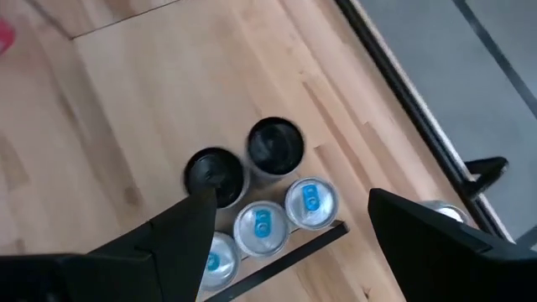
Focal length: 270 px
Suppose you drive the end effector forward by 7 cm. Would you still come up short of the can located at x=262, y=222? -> yes
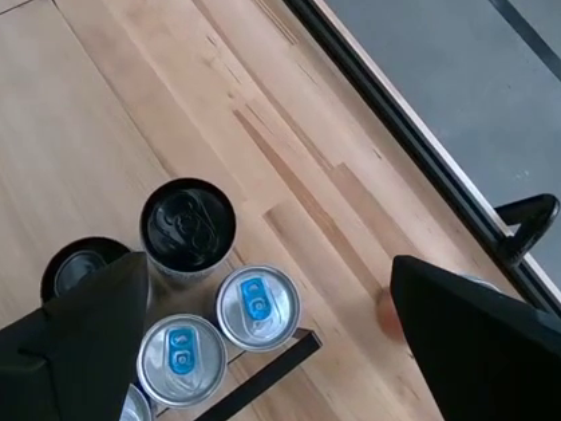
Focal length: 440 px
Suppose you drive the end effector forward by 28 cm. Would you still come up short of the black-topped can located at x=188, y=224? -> no
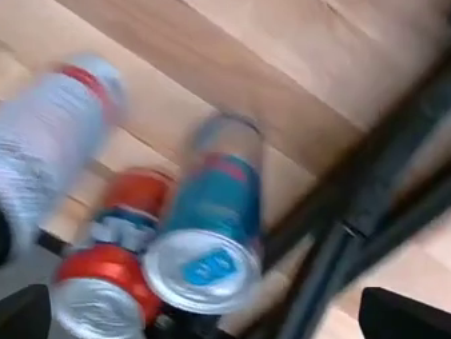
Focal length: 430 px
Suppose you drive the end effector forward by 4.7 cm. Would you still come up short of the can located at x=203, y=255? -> yes
